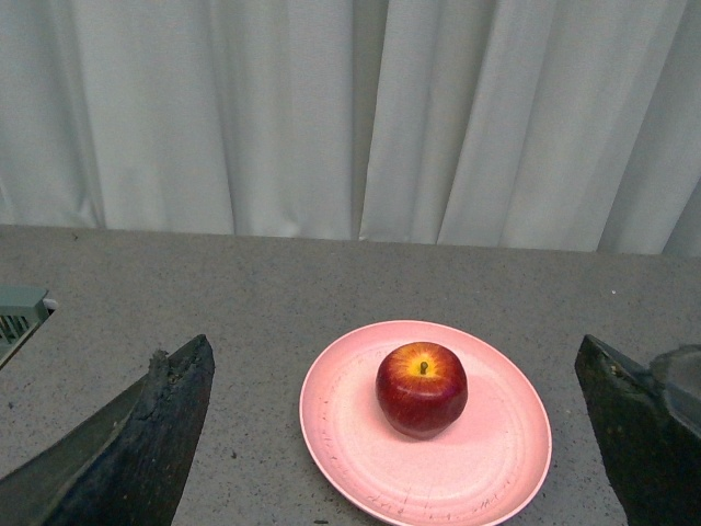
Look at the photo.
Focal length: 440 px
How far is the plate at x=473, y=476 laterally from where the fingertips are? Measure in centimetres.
For the plate at x=473, y=476: 9.5 cm to the right.
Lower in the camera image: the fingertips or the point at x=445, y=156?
The fingertips are lower in the camera image.
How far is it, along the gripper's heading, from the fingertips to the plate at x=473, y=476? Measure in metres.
0.152 m.
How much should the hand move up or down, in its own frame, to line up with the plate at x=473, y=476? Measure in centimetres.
The TCP, moving up or down in the tool frame to center on the plate at x=473, y=476, needs to go 26.8 cm down.
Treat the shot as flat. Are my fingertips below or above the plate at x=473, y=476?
In the shot, the fingertips are above the plate at x=473, y=476.
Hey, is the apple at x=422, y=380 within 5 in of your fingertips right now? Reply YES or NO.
NO
